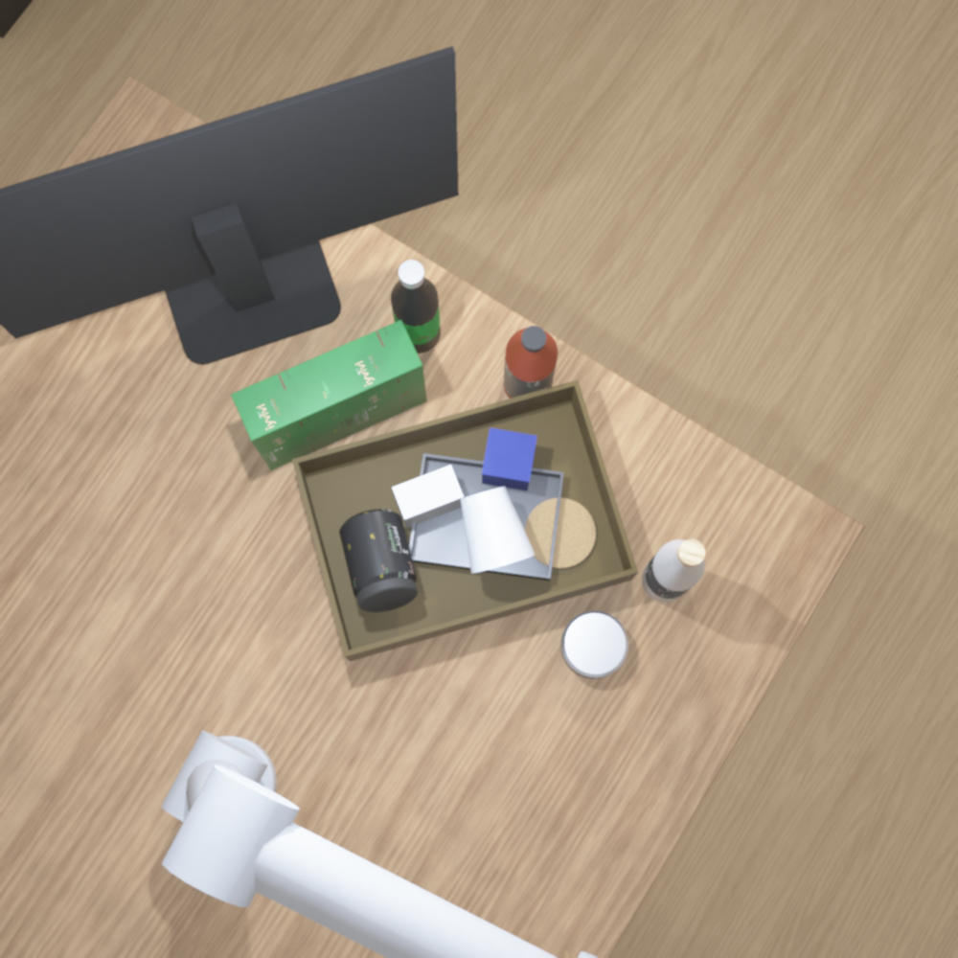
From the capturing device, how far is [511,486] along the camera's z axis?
1.81 metres

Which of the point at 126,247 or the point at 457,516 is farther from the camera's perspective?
the point at 457,516

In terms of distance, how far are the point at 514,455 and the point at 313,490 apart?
273 mm

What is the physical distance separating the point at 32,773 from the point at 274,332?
648 mm

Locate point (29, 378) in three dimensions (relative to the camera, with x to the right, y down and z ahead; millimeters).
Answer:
(-603, -134, 1862)

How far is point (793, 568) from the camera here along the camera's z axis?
1813mm

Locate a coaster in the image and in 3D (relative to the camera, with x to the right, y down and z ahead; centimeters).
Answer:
(567,534), at (11.6, 7.2, 181.1)

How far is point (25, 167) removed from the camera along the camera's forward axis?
288.8cm

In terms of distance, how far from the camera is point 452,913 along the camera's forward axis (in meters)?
1.29

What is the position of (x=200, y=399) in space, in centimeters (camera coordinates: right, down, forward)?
(-37.2, -10.6, 185.7)

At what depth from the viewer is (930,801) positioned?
2.63 metres

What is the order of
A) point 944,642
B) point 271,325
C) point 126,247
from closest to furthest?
point 126,247, point 271,325, point 944,642

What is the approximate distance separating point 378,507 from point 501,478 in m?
0.17

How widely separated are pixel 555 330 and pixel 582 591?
1140 millimetres

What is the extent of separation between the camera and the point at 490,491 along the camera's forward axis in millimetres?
1723

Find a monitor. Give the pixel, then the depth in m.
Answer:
[232,211], 1.614 m

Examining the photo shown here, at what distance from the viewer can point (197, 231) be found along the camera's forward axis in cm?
160.9

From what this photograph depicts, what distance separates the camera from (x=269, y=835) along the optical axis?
4.127 feet
